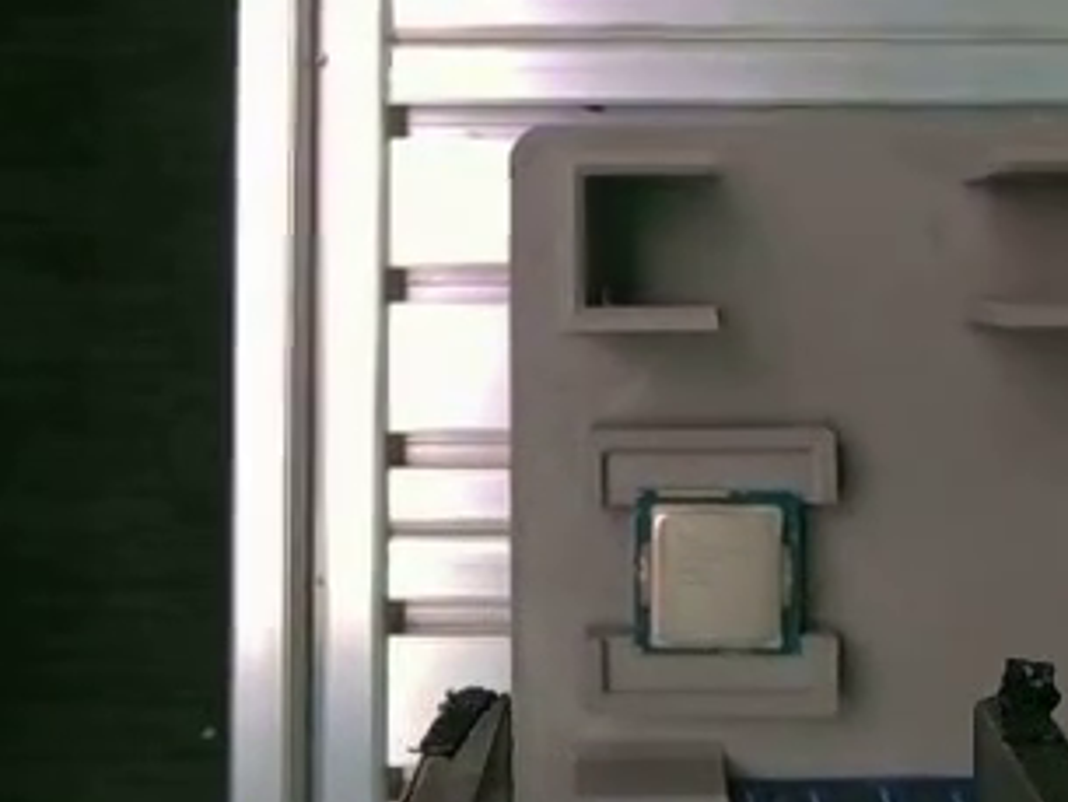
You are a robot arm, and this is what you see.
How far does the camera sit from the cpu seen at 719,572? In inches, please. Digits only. 12.4
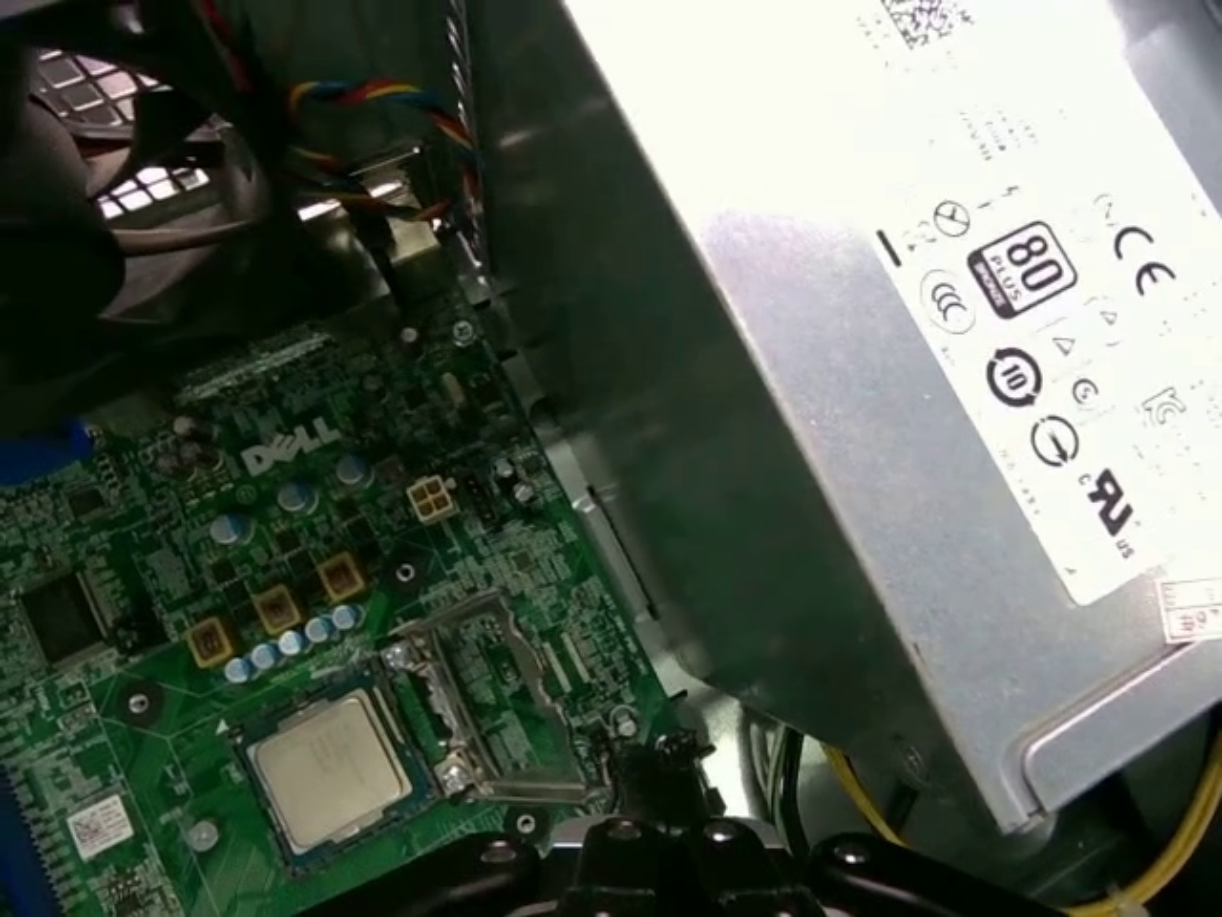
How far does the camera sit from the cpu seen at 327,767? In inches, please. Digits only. 7.6
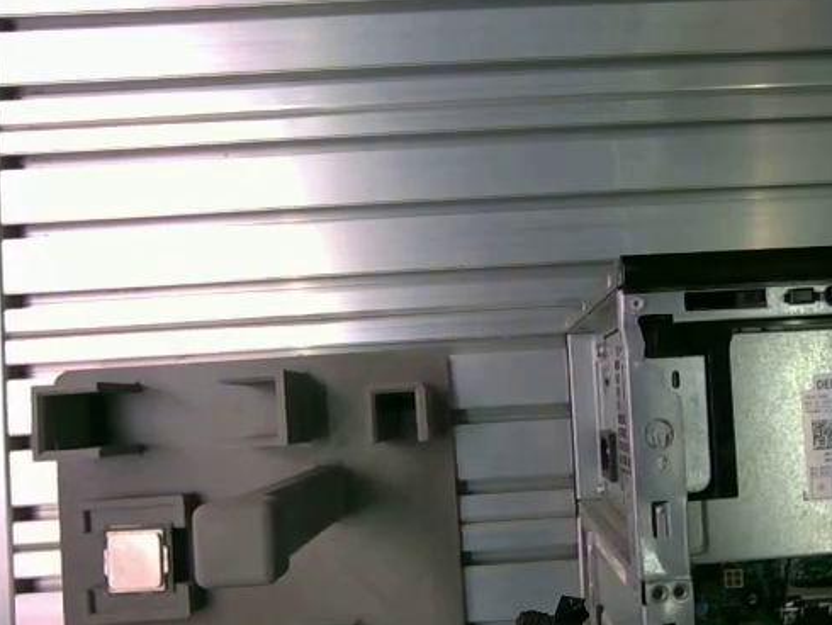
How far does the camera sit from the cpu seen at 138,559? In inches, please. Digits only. 14.0
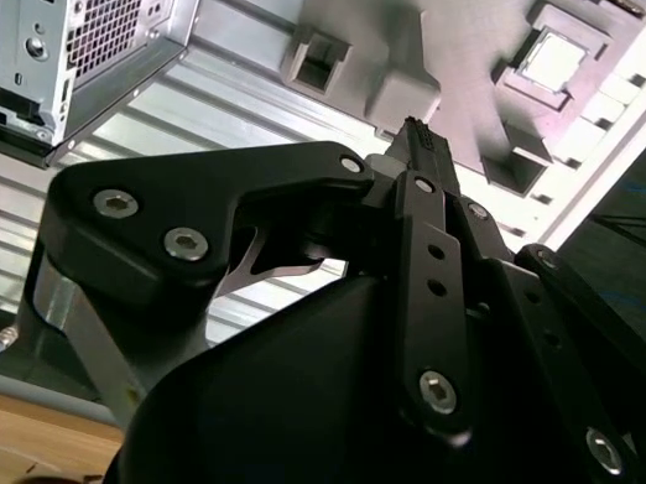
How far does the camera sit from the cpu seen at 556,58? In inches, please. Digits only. 13.3
